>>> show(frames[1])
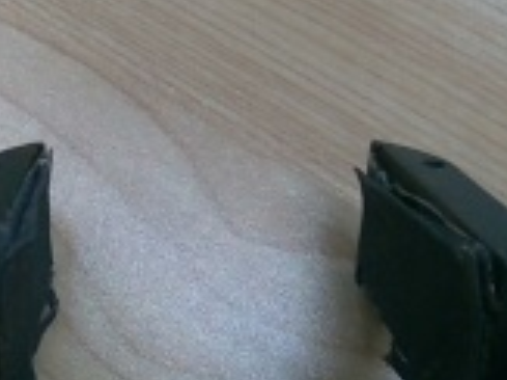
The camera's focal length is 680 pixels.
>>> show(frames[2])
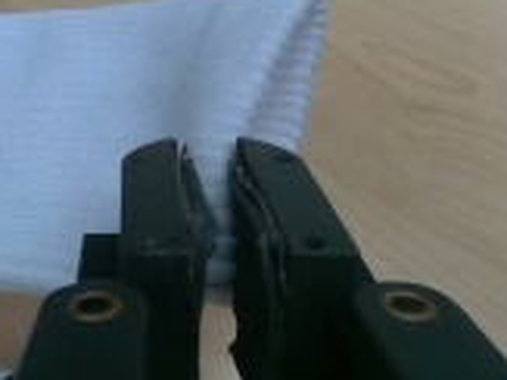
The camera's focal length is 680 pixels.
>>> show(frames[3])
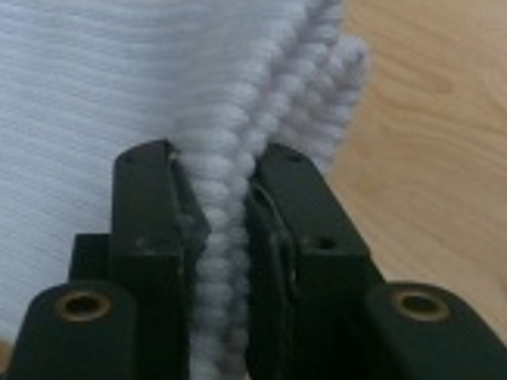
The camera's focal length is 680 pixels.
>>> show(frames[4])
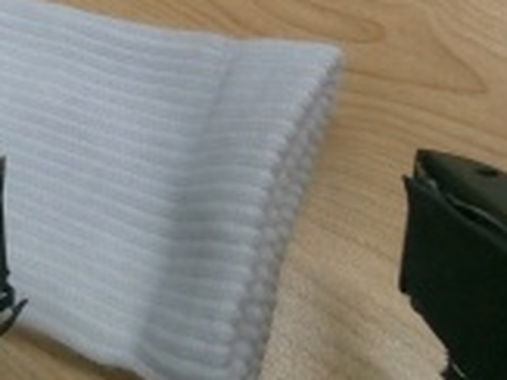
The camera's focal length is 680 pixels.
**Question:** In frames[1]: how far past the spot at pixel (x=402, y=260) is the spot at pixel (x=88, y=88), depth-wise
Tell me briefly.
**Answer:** It's 3.6cm farther away.

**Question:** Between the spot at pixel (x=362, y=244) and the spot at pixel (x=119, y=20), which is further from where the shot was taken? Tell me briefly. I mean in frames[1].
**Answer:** It's the spot at pixel (x=119, y=20).

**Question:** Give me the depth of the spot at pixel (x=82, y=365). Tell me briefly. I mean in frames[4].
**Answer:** I'd say 13.1cm.

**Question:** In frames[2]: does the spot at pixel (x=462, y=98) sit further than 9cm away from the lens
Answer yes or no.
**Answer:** Yes

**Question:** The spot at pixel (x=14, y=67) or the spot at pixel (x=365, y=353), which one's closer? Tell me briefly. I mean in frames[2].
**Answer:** Should be the spot at pixel (x=365, y=353).

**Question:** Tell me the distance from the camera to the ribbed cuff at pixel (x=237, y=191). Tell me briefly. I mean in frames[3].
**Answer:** I'd estimate 9.5cm.

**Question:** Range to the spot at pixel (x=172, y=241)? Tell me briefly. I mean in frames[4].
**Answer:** Around 12.8cm.

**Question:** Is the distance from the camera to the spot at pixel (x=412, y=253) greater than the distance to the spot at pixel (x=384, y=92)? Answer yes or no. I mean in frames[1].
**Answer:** No

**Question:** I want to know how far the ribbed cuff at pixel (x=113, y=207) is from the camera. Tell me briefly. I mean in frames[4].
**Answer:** Looks like 13.3cm.

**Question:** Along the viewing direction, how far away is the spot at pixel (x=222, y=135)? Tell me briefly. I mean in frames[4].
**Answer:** It's 12.9cm away.

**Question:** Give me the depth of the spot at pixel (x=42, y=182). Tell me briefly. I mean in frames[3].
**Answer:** Roughly 12.1cm.

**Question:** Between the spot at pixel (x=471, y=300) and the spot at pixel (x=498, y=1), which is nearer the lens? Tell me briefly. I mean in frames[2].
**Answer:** Closer: the spot at pixel (x=471, y=300)

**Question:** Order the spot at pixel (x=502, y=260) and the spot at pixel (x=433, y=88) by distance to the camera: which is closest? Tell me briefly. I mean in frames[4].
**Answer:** Closer: the spot at pixel (x=502, y=260)

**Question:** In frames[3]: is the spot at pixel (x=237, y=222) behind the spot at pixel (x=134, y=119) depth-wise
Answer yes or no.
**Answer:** No

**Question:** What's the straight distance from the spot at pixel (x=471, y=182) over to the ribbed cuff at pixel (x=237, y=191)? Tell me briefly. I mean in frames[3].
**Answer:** That's roughly 13.9cm.

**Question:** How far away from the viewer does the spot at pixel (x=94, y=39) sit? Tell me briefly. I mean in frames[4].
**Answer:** Close to 14.7cm.

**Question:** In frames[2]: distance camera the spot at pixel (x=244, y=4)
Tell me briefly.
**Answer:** I'd say 15.3cm.

